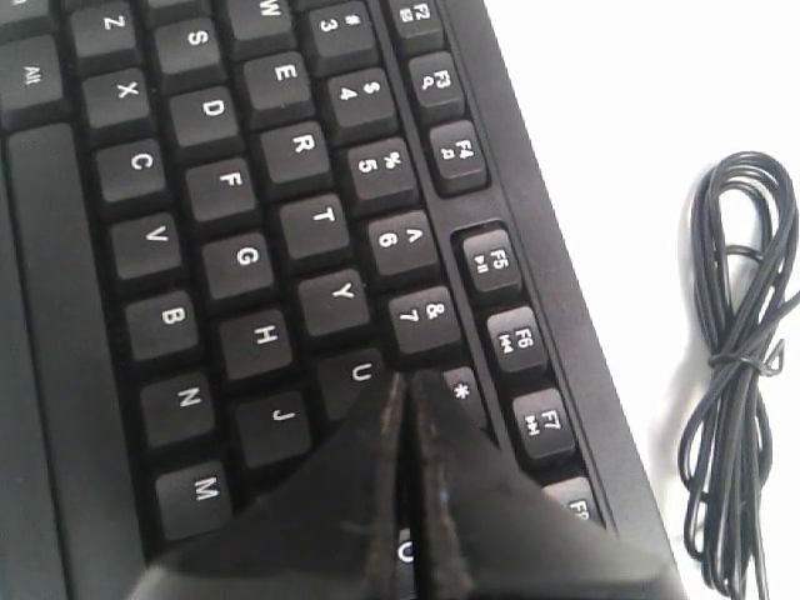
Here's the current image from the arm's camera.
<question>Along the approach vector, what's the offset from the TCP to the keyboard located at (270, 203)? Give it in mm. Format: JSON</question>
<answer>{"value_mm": 43}</answer>
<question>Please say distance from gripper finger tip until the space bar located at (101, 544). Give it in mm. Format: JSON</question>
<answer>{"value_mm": 66}</answer>
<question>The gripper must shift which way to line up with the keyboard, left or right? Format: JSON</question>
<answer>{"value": "left"}</answer>
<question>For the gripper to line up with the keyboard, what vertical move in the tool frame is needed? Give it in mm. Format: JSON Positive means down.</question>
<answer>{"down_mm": -39}</answer>
